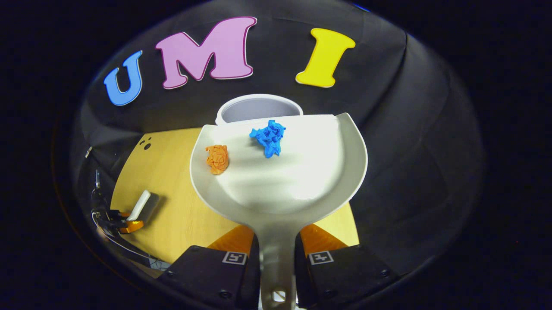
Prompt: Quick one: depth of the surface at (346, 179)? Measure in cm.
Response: 14.1 centimeters.

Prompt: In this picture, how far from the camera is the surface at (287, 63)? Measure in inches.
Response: 14.1 inches.

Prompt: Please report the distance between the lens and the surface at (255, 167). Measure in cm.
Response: 17.6 centimeters.

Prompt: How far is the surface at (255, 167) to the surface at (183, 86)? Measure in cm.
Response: 50.9 centimeters.

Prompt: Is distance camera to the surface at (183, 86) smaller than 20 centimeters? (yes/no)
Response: No.

